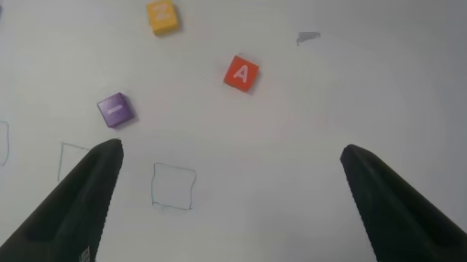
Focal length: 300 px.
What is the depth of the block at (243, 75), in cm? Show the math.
Actual size ≈ 3.2 cm
Endpoints: (228, 68), (254, 80)
Apparent size = √((254 - 228)² + (80 - 68)²) = 29 px
Depth = focal length · actual size / apparent size = 300 · 3.2 / 29 = 33.1 cm
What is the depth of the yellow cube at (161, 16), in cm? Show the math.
Actual size ≈ 2.9 cm
Endpoints: (150, 20), (175, 12)
Apparent size = √((175 - 150)² + (20 - 12)²) = 26 px
Depth = focal length · actual size / apparent size = 300 · 2.9 / 26 = 33.5 cm
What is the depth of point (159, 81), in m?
0.346
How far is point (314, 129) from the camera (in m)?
0.351
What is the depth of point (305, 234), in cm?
35.6
